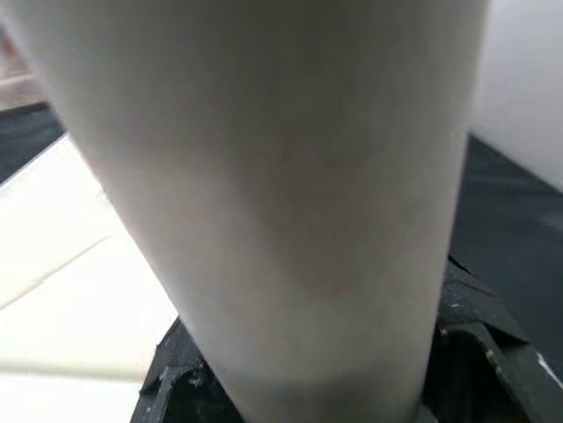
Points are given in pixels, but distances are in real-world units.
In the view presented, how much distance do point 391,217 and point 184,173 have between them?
26 mm

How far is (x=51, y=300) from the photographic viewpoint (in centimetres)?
21.4

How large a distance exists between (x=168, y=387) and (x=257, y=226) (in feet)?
0.111

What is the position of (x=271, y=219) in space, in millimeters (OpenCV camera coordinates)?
(-1, 1, 43)

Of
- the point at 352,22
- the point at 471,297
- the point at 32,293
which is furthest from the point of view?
the point at 32,293

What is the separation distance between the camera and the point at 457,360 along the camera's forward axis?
0.198ft

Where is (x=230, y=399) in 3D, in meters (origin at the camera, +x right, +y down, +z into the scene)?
(-0.009, 0.034, 0.063)

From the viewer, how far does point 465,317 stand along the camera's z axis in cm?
6.1

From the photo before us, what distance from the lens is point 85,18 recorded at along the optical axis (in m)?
0.033

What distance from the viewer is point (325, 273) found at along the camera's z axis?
4.8 centimetres

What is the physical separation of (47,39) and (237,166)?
0.074 feet

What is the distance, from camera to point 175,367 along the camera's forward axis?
0.199 feet

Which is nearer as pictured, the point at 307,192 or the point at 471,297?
the point at 307,192

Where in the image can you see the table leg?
[290,176]

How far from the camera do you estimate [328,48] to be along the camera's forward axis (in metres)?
0.035

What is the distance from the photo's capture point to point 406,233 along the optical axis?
48mm

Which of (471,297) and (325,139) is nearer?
(325,139)
